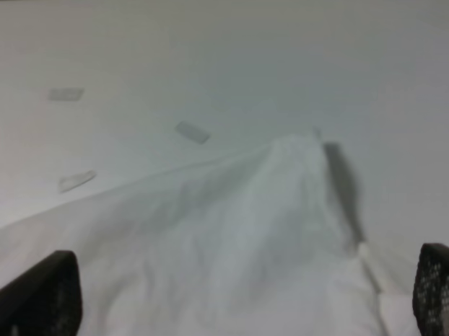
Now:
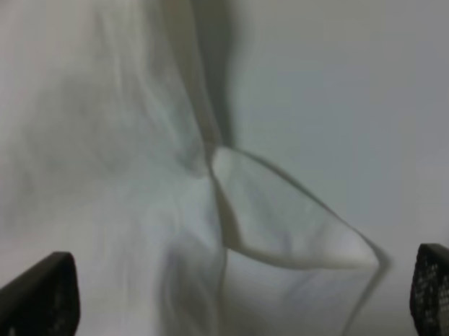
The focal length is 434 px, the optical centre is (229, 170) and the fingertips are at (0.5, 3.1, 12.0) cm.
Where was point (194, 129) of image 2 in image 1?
[347, 232]
